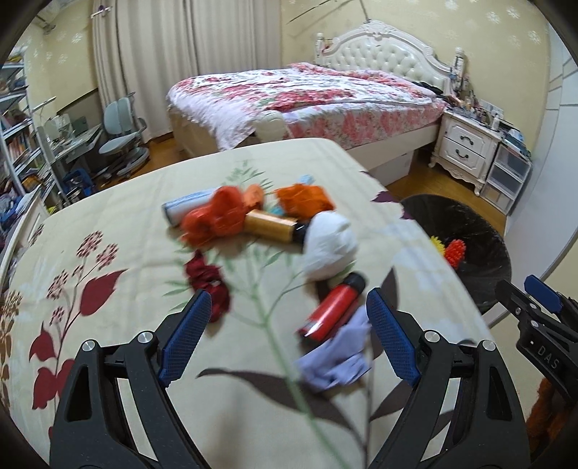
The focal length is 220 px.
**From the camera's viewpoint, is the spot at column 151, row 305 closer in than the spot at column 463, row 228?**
Yes.

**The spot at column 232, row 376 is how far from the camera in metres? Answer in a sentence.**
The spot at column 232, row 376 lies at roughly 0.135 m from the camera.

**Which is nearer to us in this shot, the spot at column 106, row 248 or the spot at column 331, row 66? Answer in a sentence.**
Measured from the camera, the closer of the spot at column 106, row 248 and the spot at column 331, row 66 is the spot at column 106, row 248.

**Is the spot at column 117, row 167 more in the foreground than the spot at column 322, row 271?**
No.

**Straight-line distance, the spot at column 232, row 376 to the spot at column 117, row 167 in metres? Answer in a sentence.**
As the crow flies, the spot at column 232, row 376 to the spot at column 117, row 167 is 2.614 m.

